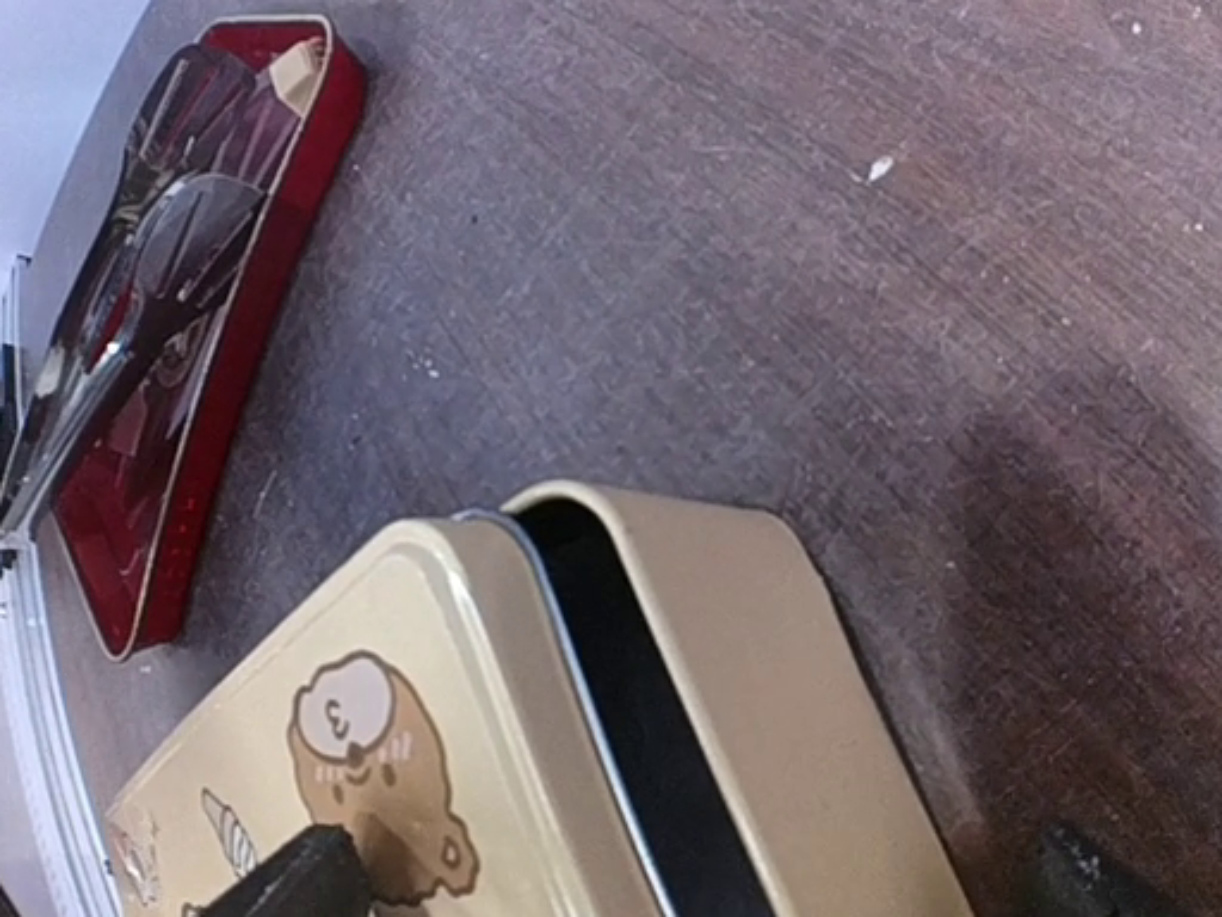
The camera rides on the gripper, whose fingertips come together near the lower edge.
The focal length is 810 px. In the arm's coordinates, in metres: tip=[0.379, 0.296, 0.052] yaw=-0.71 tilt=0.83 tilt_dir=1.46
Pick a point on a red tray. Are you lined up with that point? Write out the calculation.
Red tray: pixel (137, 502)
Spot straight below the gripper: (683, 877)
Offset right in the picture ≈ -0.279 m
Offset up in the picture ≈ 0.077 m
Picture right, in the arm's axes = (cos(yaw), sin(yaw)) = (cos(-0.71), sin(-0.71)) = (0.758, -0.652)
Picture up, in the arm's axes = (-sin(yaw), cos(yaw)) = (0.652, 0.758)
Move = offset right · picture right + offset up · picture up = -0.279 · (0.758, -0.652) + 0.077 · (0.652, 0.758) = (-0.161, 0.240) m
Target = tip + move = (0.379, 0.296) + (-0.161, 0.240) = (0.218, 0.536) m
Length of the move = √((-0.161)² + 0.240²) = 0.289 m
Lined up (within 0.02 m)? 0.289 ≥ 0.02, so no
